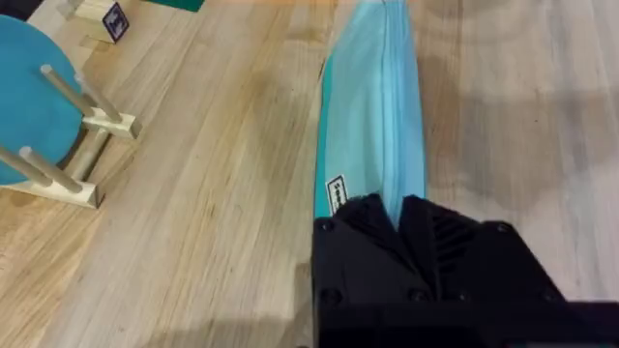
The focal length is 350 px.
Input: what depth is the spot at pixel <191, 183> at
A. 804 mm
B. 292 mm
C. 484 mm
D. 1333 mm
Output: B
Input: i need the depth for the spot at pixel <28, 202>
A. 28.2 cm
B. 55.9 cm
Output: A
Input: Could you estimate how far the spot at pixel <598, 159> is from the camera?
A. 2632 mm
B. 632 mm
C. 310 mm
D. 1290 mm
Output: C
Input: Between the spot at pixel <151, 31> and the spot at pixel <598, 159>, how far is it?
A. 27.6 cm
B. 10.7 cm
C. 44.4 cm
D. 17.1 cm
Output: C
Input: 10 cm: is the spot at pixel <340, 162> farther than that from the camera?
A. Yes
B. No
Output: A
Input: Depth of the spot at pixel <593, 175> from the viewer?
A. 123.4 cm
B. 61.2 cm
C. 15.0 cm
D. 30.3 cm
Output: D
